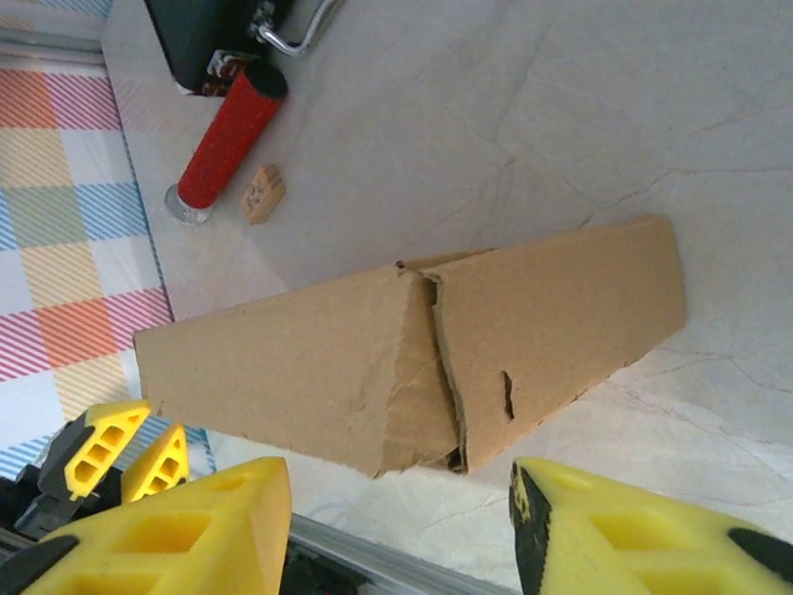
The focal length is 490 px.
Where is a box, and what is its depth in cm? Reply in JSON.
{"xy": [428, 362], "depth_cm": 11.5}
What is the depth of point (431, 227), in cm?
32.4
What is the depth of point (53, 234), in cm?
70.6
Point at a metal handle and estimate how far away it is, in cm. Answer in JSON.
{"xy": [265, 36], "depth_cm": 36.6}
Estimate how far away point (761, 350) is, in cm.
20.4
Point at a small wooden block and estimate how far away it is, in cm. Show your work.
Position in the image: (265, 191)
Edges: (249, 185), (277, 204)
Size in pixels = √((277 - 249)² + (204 - 185)²) = 34 px
Actual size ≈ 3.3 cm
Depth = focal length × actual size / size in pixels = 490 × 3.3 / 34 = 47.6 cm
